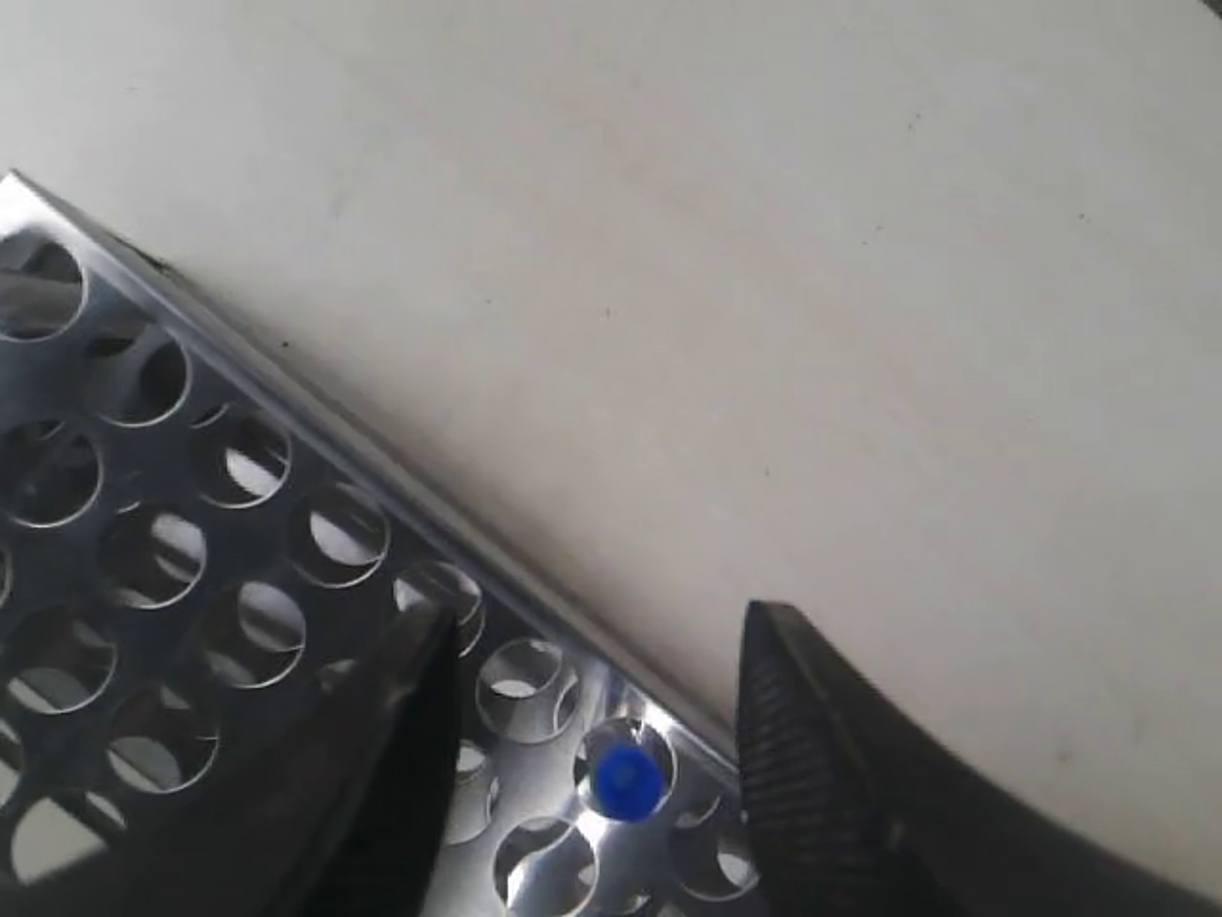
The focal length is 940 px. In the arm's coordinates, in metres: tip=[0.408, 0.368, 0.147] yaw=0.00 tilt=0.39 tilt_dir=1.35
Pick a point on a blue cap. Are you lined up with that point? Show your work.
Blue cap: pixel (631, 784)
Spot straight below the gripper: (548, 535)
Error right in the image ≈ 0.009 m
Error up in the image ≈ -0.030 m
Image right, in the arm's axes = (cos(yaw), sin(yaw)) = (cos(0.00), sin(0.00)) = (1.000, 0.000)
Image up, in the arm's axes = (-sin(yaw), cos(yaw)) = (0.000, 1.000)
Move = error right · image right + error up · image up = 0.009 · (1.000, 0.000) + (-0.030) · (0.000, 1.000) = (0.009, -0.030) m
New position = tip + move = (0.408, 0.368) + (0.009, -0.030) = (0.417, 0.338) m
Distance to move = √(0.009² + (-0.030)²) = 0.031 m
Lined up (within 0.02 m)? 0.031 ≥ 0.02, so no
